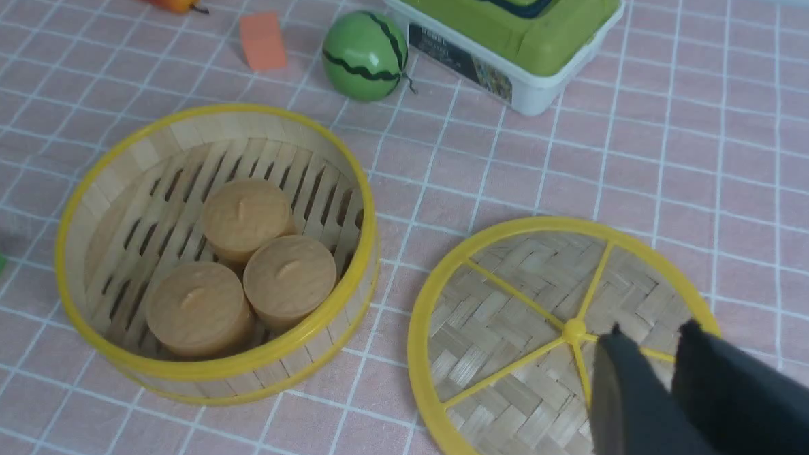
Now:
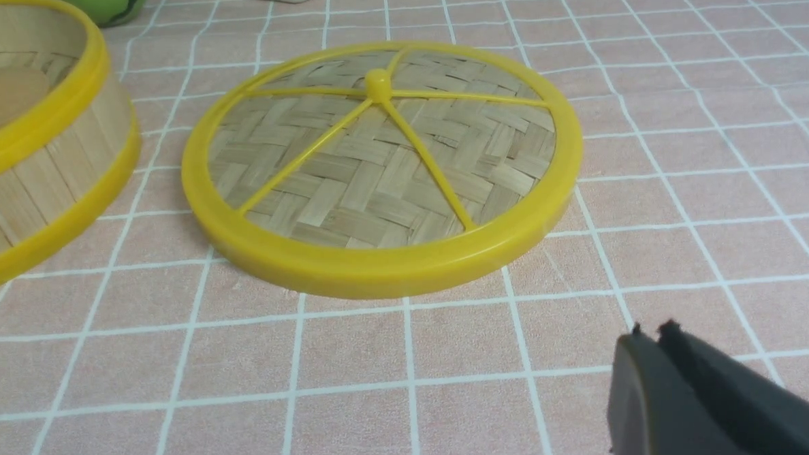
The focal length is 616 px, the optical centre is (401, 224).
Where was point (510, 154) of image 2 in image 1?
hidden
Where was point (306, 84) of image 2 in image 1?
[518, 276]
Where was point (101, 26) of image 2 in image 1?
[357, 102]
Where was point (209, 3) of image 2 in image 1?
[450, 88]
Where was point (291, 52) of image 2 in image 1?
[510, 193]
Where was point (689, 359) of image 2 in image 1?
on the gripper
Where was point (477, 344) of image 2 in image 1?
out of view
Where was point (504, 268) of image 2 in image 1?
out of view
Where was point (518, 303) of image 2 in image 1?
out of view
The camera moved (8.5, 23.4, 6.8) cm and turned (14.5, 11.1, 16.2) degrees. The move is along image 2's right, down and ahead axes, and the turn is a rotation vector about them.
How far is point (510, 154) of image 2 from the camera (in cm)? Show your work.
Match in image 1: hidden, so can't triangulate
Depth by eye: about 33.6 cm
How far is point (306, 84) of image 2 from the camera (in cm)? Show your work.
Match in image 1: (518, 276)
Lens distortion: small
Without the rotation = (518, 276) rotated by (-14.5, -11.1, -16.2) degrees = (434, 416)
Parallax in y = 416 - 84 = 332 px
Pixels from centre = 416 - 224 = 192 px
Depth = (focal length * move down - pixels from centre * move ahead) / parallax = (616 * 23.4 - 192 * 6.8) / 332 = (14414.4 - 1305.6) / 332 = 13108.8 / 332 = 39.5 cm
